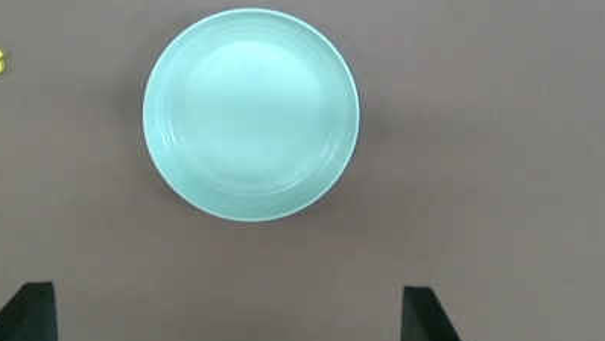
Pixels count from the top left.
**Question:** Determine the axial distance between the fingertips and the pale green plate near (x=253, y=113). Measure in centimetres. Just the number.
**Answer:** 39.9

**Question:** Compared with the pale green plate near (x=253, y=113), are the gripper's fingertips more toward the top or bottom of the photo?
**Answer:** bottom

